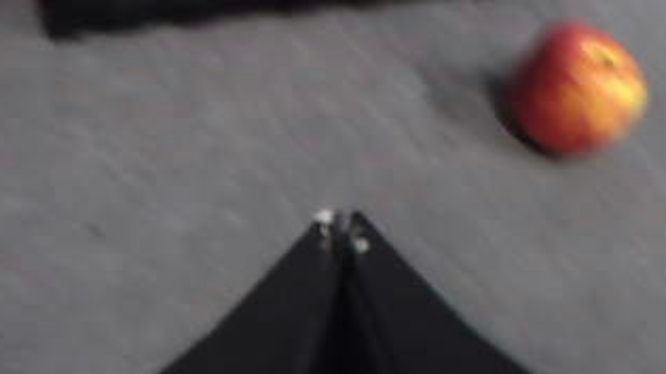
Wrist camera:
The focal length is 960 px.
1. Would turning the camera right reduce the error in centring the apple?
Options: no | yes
yes
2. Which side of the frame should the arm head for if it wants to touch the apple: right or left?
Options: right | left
right
